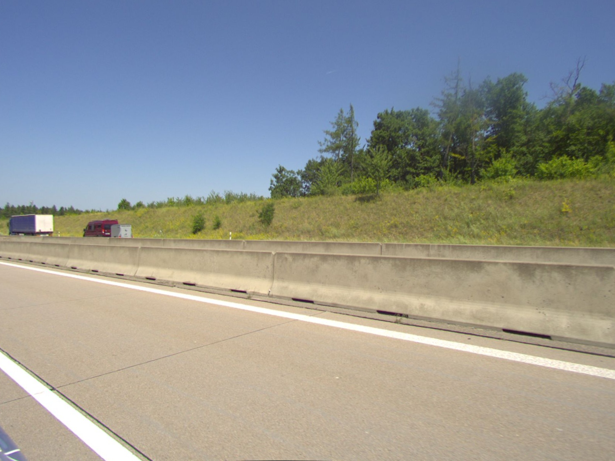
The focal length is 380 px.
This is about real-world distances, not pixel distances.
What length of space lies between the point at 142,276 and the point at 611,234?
27.4 metres

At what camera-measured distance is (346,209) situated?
136 ft

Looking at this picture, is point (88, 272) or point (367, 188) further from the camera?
point (367, 188)

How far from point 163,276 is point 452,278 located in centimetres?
828

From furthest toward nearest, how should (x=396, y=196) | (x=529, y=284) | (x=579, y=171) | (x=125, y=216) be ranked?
(x=125, y=216)
(x=396, y=196)
(x=579, y=171)
(x=529, y=284)

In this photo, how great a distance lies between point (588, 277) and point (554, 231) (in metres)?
25.3

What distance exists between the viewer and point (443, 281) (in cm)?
633

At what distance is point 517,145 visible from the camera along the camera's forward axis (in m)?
58.9

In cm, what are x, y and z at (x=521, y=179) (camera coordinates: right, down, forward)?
(1933, -444, 3597)

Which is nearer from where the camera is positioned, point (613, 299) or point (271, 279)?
point (613, 299)

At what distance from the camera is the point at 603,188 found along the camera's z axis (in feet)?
95.7

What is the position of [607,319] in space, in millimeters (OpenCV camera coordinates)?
(3779, 1097, 5089)

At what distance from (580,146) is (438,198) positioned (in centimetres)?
2466

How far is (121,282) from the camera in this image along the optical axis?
1117cm

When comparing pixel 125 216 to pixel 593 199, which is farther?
pixel 125 216

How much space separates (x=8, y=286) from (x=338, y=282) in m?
9.71

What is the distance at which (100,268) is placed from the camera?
45.4 feet

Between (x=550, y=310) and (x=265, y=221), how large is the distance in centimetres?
4044

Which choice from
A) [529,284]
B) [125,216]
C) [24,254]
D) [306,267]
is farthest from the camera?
[125,216]

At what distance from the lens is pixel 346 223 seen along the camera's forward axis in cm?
3884

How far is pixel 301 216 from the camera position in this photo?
44072 millimetres

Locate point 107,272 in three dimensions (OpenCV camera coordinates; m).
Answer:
(-7.17, 1.47, 13.29)

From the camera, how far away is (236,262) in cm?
947
